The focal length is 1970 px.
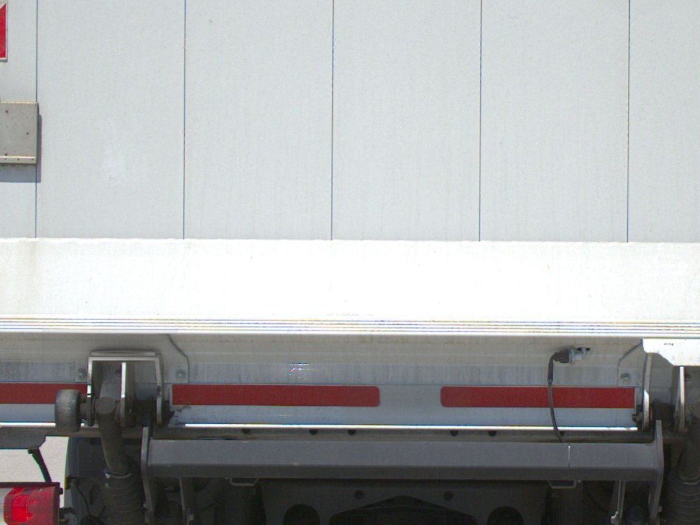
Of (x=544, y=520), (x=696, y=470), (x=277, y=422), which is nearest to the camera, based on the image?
(x=277, y=422)

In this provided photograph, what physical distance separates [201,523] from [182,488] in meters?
0.15

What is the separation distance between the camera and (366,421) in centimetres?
466

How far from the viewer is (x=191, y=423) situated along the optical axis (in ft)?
15.4

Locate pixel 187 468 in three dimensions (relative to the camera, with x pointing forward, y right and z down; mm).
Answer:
(6983, -574, 723)

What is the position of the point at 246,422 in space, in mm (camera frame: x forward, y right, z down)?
(4651, -243, 375)

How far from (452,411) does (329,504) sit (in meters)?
0.78

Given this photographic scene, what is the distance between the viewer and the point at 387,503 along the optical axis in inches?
203

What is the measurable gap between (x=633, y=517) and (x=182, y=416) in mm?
2574

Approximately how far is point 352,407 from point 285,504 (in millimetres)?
525

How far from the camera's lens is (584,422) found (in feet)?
15.3

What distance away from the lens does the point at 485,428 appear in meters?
4.63

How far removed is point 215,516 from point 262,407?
2355mm

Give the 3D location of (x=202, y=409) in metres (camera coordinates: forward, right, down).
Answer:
(4.65, -0.35, 0.34)

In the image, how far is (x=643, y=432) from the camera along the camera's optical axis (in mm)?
4713

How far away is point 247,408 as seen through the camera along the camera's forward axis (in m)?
4.65

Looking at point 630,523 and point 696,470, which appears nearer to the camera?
point 696,470

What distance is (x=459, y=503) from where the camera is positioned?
5.17 meters

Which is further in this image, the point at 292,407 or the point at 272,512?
the point at 272,512

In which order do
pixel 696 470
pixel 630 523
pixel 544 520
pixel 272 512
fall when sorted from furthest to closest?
pixel 630 523, pixel 544 520, pixel 696 470, pixel 272 512

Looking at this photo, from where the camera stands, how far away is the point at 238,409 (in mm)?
4684

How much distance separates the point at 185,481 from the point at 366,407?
7.83 ft

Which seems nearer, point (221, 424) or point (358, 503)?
point (221, 424)
